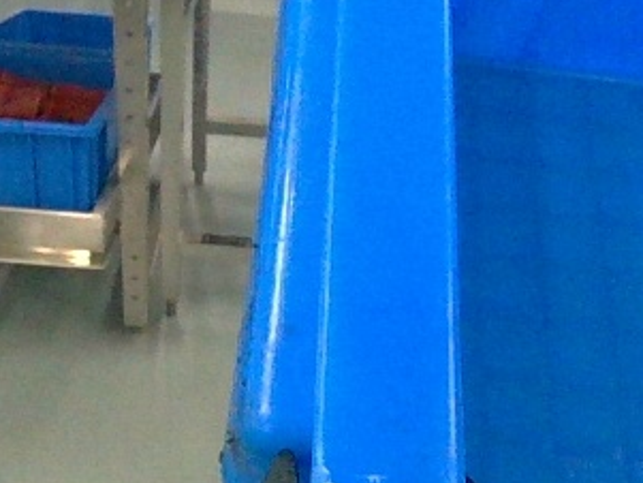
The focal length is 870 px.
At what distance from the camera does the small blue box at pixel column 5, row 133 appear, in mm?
1364

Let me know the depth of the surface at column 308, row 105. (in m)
0.119

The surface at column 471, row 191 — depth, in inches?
12.3

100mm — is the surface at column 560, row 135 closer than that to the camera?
no

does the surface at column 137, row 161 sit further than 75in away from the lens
no

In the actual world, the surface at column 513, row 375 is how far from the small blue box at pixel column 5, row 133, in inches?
49.1

